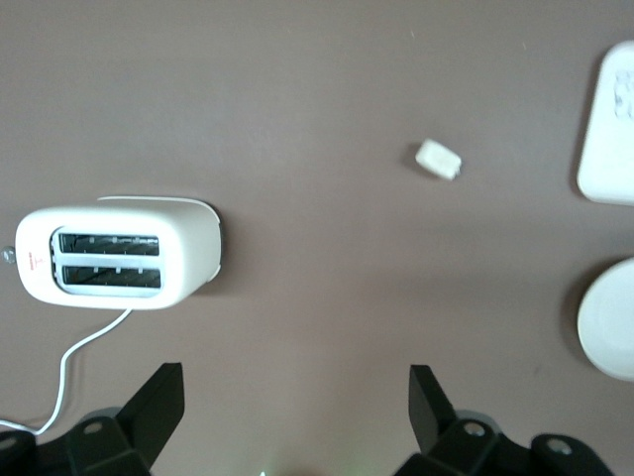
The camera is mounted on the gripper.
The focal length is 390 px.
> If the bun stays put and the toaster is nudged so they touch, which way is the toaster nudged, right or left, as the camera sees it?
right
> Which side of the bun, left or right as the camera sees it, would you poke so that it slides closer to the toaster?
right
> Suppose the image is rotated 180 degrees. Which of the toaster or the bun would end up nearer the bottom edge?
the bun
